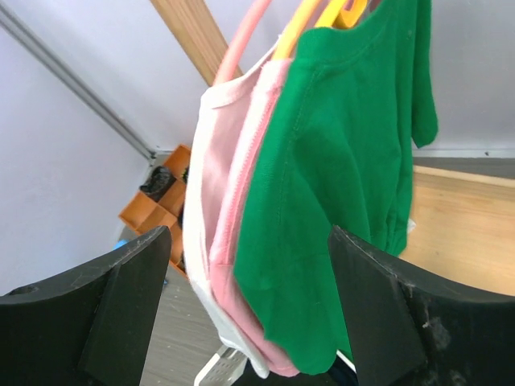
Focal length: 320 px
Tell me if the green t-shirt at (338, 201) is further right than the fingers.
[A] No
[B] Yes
B
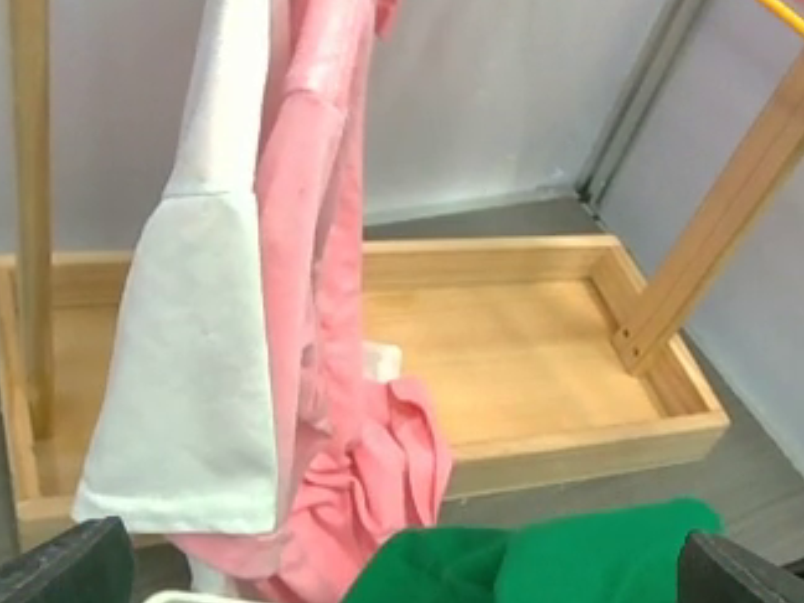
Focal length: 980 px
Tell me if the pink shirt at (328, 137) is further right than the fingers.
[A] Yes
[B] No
B
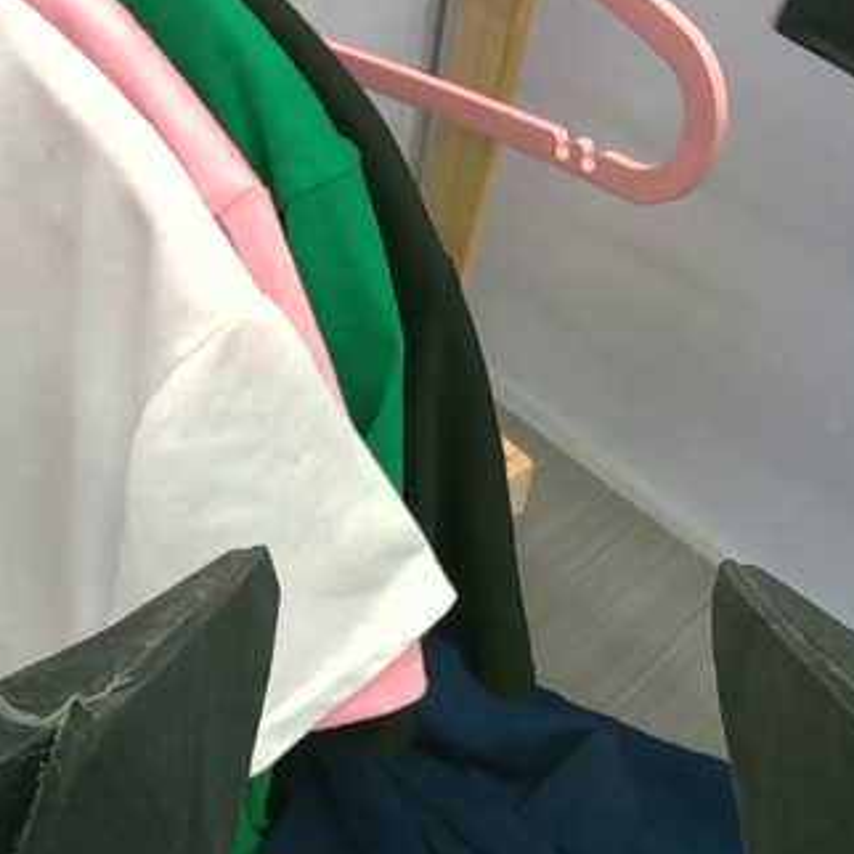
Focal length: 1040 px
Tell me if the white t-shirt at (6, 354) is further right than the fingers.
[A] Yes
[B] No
B
